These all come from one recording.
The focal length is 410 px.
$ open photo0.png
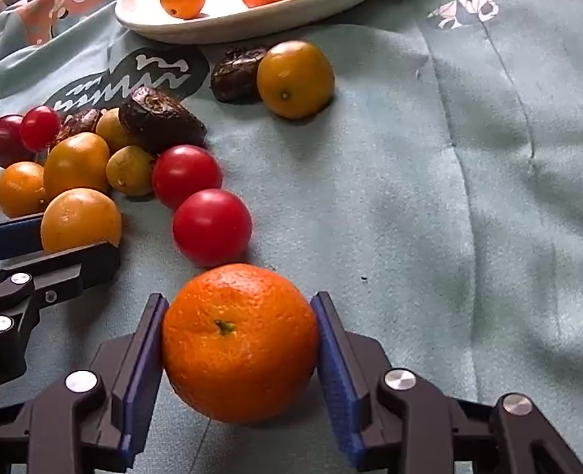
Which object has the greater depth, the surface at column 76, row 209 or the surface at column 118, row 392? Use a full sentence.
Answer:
As for the surface at column 76, row 209 and the surface at column 118, row 392, the farther away is the surface at column 76, row 209.
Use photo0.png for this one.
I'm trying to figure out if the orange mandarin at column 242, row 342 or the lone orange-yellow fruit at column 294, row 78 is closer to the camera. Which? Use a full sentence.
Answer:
Comparing how far the orange mandarin at column 242, row 342 and the lone orange-yellow fruit at column 294, row 78 are from the camera, the nearer is the orange mandarin.
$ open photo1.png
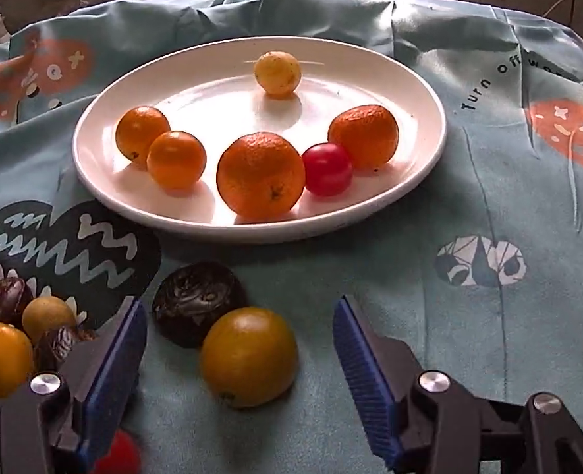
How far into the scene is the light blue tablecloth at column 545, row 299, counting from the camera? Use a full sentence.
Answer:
The distance between the lens and the light blue tablecloth at column 545, row 299 is 0.167 metres.
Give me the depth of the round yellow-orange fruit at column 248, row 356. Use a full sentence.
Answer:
From where the picture was taken, the round yellow-orange fruit at column 248, row 356 is about 0.139 metres away.
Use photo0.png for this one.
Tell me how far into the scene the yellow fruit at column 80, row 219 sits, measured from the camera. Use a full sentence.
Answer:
The yellow fruit at column 80, row 219 lies at roughly 0.152 metres from the camera.
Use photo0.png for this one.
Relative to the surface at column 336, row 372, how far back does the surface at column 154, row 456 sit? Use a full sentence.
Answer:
From the viewpoint, the surface at column 154, row 456 is farther than the surface at column 336, row 372 by approximately 0.029 metres.
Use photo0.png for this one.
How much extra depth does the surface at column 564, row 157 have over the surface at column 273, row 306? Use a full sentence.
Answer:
Relative to the camera, the surface at column 564, row 157 is deeper than the surface at column 273, row 306 by 0.041 metres.
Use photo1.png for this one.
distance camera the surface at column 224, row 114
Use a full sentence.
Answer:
The z-distance from the camera to the surface at column 224, row 114 is 0.302 metres.
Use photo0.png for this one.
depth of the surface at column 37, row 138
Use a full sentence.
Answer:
The z-distance from the camera to the surface at column 37, row 138 is 0.211 metres.
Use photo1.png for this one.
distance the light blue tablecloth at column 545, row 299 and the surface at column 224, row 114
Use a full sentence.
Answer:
In the real scene, the light blue tablecloth at column 545, row 299 and the surface at column 224, row 114 are separated by 0.254 metres, point to point.
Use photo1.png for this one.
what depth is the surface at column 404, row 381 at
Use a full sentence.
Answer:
Looking through the camera, the surface at column 404, row 381 is about 0.084 metres away.
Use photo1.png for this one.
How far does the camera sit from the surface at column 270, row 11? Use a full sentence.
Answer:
The surface at column 270, row 11 has a depth from the camera of 0.380 metres.
